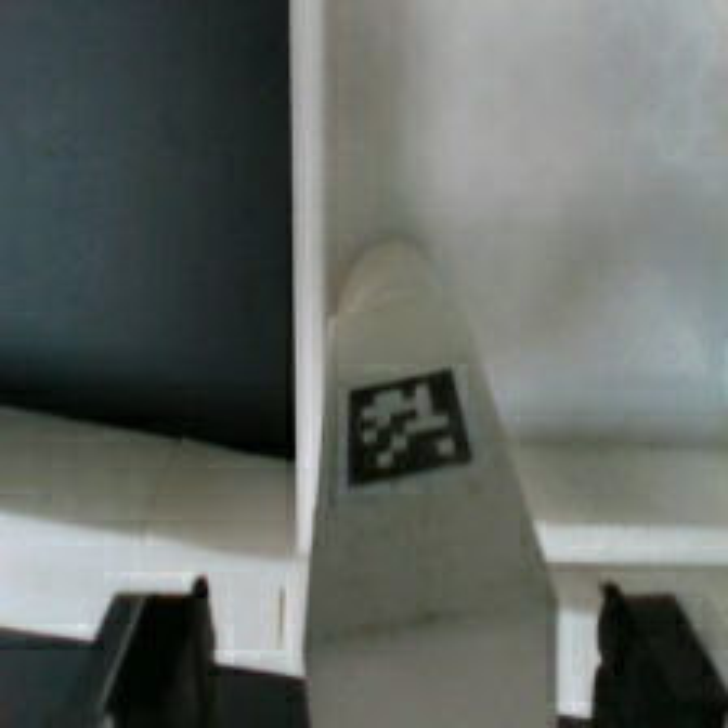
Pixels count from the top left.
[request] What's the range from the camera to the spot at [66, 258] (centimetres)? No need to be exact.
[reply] 14
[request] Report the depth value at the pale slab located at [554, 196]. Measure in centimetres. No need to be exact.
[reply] 14
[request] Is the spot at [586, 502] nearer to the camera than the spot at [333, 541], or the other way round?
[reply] spot at [333, 541]
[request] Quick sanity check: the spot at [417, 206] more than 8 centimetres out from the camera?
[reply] Yes.
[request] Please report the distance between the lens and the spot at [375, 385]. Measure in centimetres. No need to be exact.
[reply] 10
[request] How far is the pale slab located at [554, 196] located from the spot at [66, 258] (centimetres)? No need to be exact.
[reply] 14
